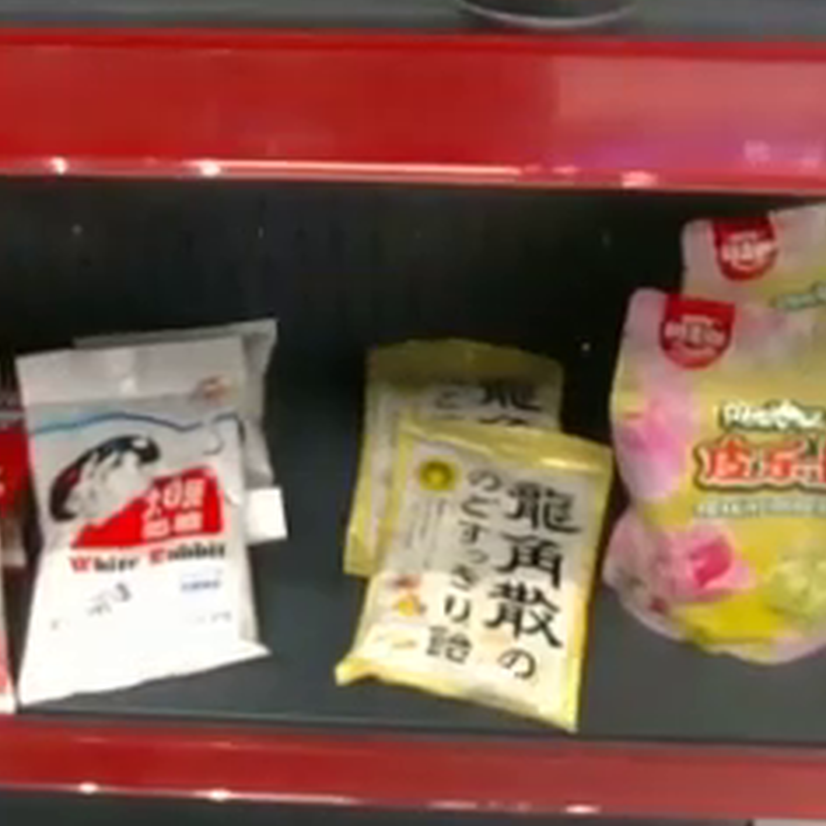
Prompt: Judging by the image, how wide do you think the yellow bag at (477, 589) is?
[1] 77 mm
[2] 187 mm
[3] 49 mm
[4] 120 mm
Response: 4

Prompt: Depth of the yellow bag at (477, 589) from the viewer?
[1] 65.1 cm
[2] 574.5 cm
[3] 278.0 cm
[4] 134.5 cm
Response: 1

